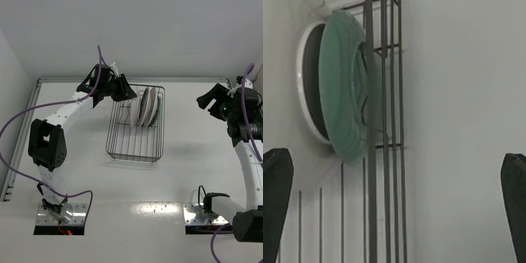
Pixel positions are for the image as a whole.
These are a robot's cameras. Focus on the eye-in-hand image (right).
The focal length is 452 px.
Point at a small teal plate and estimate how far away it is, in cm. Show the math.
Location: (348, 87)
Edges: (343, 10), (343, 161)
Size in the image = 161 − 10 = 151 px
Physical size ≈ 14.1 cm
Depth = focal length × physical size / size in the image = 452 × 14.1 / 151 = 42.2 cm
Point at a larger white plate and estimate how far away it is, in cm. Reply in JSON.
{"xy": [273, 81], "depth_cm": 35.9}
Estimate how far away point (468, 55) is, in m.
0.468
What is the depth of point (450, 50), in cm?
48.0
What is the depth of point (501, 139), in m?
0.433
